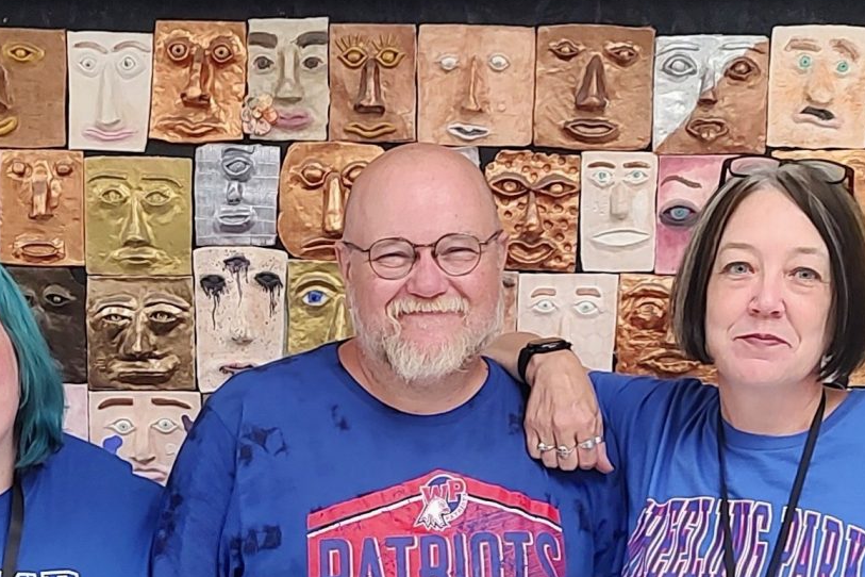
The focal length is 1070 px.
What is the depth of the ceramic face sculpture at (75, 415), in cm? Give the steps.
Opposite edges: (76, 384), (77, 437)
True span ≈ 9.3 cm
Span in the image = sqrt((77 - 76)^2 + (437 - 384)^2) = 53 px
Distance from the camera = focal length * true span / span in the image = 1070 * 9.3 / 53 = 187.8 cm
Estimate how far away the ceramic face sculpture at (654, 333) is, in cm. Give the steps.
Opposite edges: (664, 275), (664, 378)
True span ≈ 17.9 cm
Span in the image = 378 - 275 = 103 px
Distance from the camera = focal length * true span / span in the image = 1070 * 17.9 / 103 = 186.0 cm
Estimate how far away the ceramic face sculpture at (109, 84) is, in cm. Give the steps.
Opposite edges: (109, 32), (109, 151)
True span ≈ 20.3 cm
Span in the image = 151 - 32 = 119 px
Distance from the camera = focal length * true span / span in the image = 1070 * 20.3 / 119 = 182.5 cm
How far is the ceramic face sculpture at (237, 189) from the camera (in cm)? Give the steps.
Opposite edges: (236, 144), (236, 246)
True span ≈ 17.6 cm
Span in the image = 246 - 144 = 102 px
Distance from the camera = focal length * true span / span in the image = 1070 * 17.6 / 102 = 184.6 cm
